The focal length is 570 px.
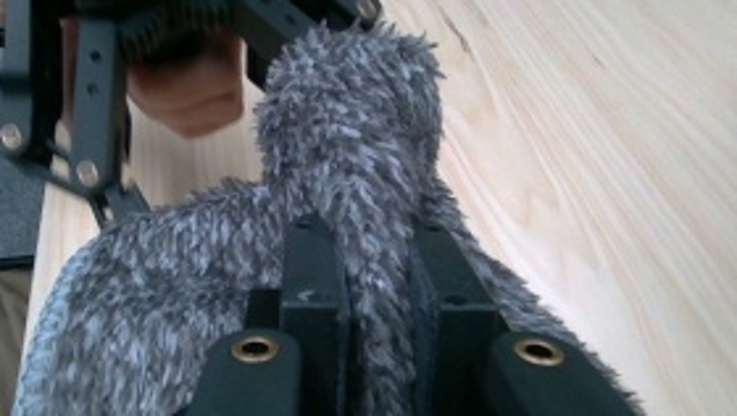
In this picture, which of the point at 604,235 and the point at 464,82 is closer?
the point at 604,235

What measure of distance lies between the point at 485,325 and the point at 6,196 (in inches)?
49.95

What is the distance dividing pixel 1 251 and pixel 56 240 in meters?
0.926

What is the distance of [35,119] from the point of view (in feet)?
0.470

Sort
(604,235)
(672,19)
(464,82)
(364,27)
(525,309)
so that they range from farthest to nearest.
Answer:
(672,19) > (464,82) > (604,235) > (364,27) > (525,309)

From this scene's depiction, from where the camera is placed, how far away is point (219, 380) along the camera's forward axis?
0.197 ft

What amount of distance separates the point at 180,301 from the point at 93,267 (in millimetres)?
18

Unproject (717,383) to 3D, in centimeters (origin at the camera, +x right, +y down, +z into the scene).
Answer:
(14.0, 7.1, 24.6)

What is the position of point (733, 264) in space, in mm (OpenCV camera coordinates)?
(171, 27, 289)

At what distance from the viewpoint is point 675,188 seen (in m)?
0.320

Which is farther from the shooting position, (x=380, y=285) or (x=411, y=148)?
(x=411, y=148)

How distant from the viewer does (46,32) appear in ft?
0.508

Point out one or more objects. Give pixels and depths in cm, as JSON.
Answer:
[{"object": "grey cloth", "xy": [143, 283], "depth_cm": 9.3}]

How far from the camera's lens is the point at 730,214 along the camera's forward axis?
1.019 ft

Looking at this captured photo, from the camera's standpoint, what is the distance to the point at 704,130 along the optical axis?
1.166 feet

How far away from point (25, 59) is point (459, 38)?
0.307 m

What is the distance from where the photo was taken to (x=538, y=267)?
0.909 ft

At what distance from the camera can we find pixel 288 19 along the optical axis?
169mm
